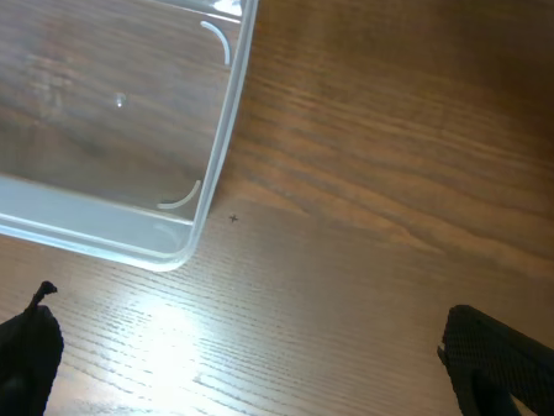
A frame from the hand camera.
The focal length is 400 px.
**Question:** To line the hand up with the container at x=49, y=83, how far left or right, and how far up or down? Report lengths in millimetres.
**Answer:** You'd go 158 millimeters left and 19 millimeters up.

**Question:** With 180 millimeters more along my pointing direction, would I still be short of the container? Yes or no?
**Answer:** yes

